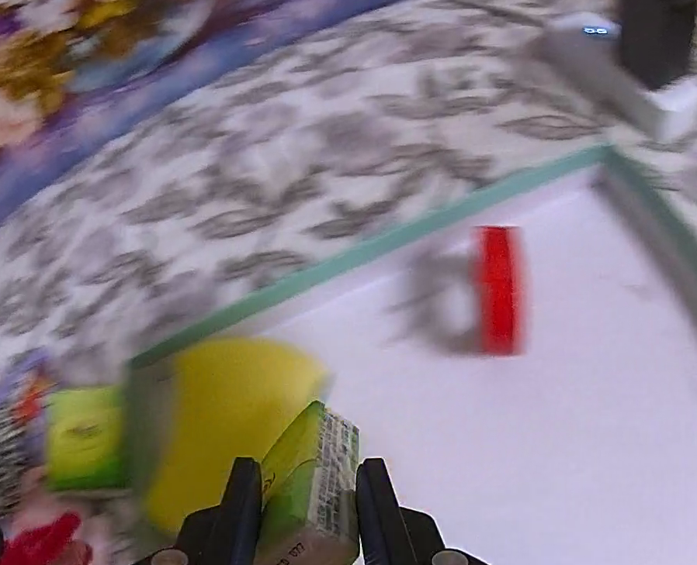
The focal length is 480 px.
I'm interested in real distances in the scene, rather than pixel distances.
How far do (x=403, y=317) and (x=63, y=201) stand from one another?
37.7 centimetres

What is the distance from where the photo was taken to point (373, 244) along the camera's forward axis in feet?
0.768

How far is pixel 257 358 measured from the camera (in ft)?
0.700

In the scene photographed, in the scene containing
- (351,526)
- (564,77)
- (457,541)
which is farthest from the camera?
(564,77)

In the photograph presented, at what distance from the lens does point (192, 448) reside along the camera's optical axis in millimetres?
200

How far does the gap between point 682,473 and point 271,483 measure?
175mm

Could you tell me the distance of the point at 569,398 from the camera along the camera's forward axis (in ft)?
0.630

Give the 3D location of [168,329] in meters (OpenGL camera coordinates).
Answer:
(-0.113, -0.028, -0.284)

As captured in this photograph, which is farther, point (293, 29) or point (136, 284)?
point (293, 29)

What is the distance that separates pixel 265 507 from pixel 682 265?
0.216 m

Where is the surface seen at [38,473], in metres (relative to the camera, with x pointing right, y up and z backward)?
(-0.186, -0.110, -0.225)

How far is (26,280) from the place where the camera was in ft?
1.228

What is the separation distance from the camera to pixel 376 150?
1.001 ft

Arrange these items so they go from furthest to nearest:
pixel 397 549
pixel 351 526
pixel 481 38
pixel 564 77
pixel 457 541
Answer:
pixel 481 38 → pixel 564 77 → pixel 457 541 → pixel 351 526 → pixel 397 549

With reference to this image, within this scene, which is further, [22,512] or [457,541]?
[22,512]

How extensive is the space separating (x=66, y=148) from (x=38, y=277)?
153 millimetres

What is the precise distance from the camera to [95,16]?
34.5 centimetres

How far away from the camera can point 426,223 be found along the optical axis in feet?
0.764

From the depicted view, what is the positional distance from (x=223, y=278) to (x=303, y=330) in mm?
73

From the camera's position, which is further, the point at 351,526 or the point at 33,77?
the point at 33,77

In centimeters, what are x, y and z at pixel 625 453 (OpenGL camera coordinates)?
(12.2, -6.9, -17.2)

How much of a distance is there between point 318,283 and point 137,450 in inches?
5.06

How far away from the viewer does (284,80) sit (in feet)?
1.256
